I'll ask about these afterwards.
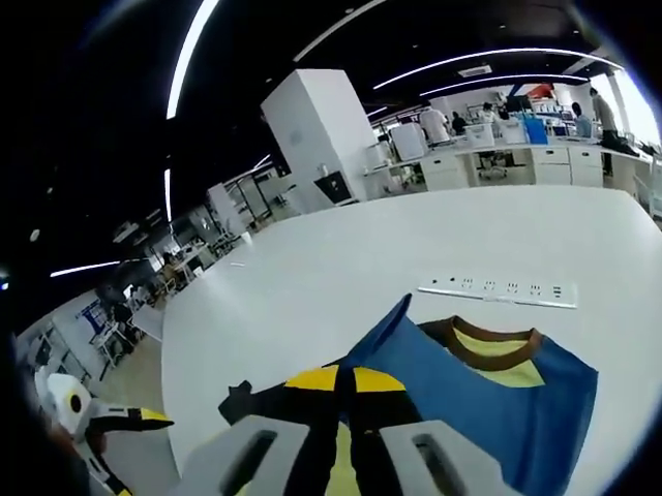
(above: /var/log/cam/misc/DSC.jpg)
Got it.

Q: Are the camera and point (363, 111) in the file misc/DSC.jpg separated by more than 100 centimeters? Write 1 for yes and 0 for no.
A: 1
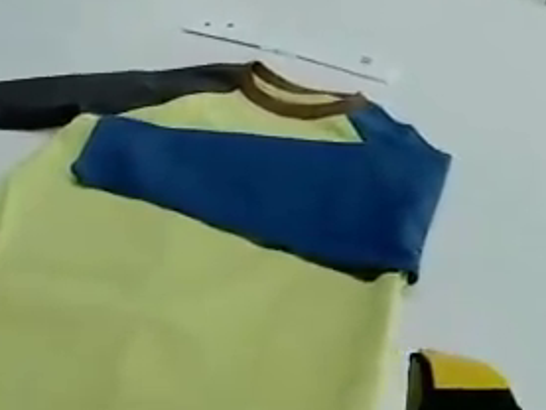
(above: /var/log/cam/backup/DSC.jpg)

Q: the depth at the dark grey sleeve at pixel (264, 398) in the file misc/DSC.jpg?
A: Approximately 29.2 centimeters.
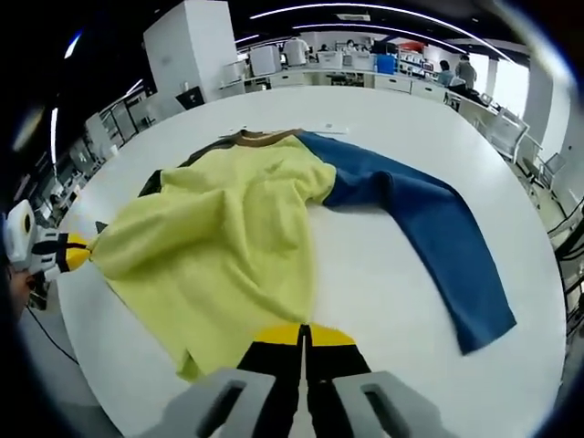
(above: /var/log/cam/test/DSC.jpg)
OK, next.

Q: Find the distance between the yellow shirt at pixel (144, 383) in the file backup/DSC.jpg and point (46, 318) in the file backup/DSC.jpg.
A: I get 8.4 centimeters.
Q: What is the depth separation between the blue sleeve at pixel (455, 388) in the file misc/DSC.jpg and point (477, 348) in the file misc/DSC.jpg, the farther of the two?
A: 8.1 centimeters farther.
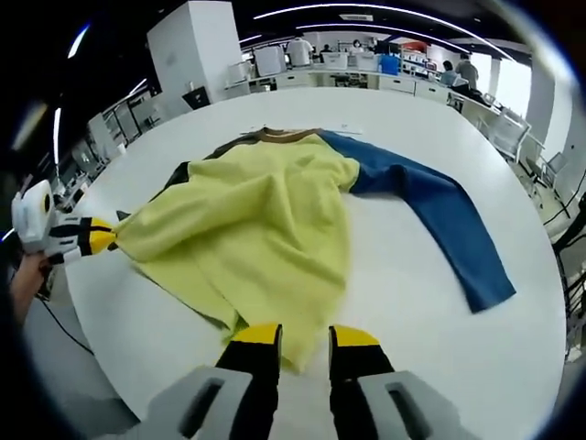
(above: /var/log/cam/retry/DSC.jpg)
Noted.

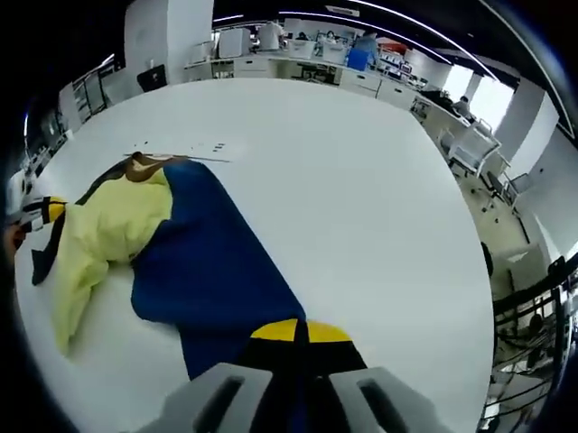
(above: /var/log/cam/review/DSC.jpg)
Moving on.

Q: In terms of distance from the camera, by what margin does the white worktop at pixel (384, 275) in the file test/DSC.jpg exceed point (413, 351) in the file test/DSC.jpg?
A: My estimate is 4.3 centimeters.
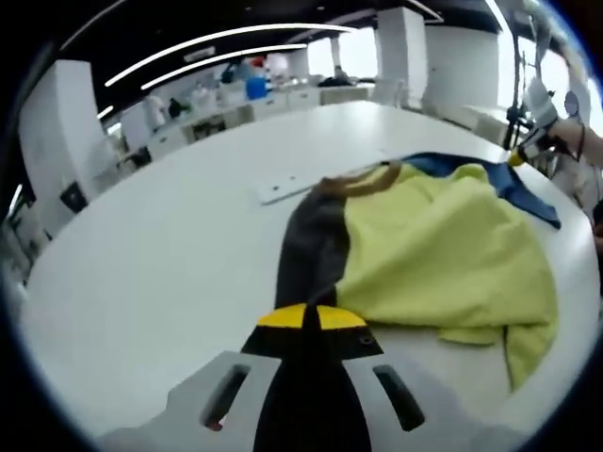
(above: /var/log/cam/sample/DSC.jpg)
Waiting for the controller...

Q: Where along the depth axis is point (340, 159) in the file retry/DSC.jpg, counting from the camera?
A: Looks like 23.3 centimeters.
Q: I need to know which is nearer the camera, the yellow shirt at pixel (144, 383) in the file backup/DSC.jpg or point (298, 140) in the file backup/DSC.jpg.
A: That's the yellow shirt at pixel (144, 383) in the file backup/DSC.jpg.
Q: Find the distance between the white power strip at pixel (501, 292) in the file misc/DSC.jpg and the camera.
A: That's 28.3 centimeters.
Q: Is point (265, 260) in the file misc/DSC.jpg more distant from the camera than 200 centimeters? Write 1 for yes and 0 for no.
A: 0
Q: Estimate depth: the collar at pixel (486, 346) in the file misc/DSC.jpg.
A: 21.9 centimeters.
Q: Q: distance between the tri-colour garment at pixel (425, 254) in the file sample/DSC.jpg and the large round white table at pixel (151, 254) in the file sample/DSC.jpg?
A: Just about 31.7 centimeters.
